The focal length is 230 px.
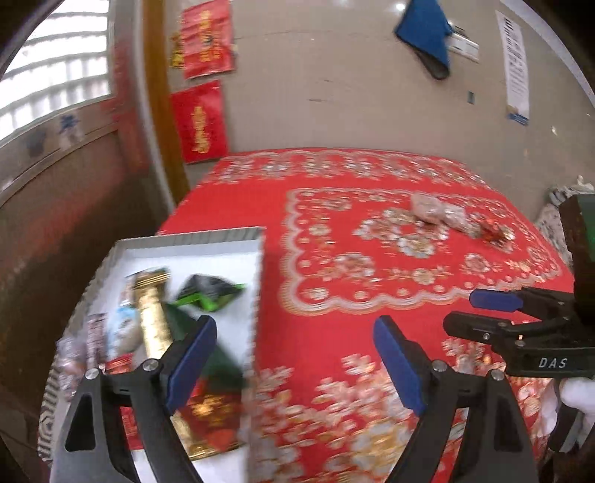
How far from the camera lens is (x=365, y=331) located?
197mm

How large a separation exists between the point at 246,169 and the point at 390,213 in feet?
1.180

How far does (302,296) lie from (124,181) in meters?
0.563

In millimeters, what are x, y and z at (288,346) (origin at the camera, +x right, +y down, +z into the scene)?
(-5, 80, 191)

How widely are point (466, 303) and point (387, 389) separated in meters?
0.148

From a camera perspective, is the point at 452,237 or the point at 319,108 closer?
the point at 452,237

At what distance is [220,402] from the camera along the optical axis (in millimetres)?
127

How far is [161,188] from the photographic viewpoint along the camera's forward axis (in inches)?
24.83

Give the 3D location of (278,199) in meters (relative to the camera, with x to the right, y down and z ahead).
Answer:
(-0.027, -0.099, 0.395)

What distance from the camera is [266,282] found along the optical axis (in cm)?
25.0

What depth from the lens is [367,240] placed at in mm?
298

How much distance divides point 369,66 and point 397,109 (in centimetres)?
16.6

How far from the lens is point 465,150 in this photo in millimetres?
604

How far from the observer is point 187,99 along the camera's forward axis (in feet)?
1.755

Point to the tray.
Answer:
(256, 275)

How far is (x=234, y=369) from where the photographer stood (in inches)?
5.94

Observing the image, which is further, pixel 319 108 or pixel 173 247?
pixel 319 108

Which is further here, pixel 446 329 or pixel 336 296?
pixel 336 296
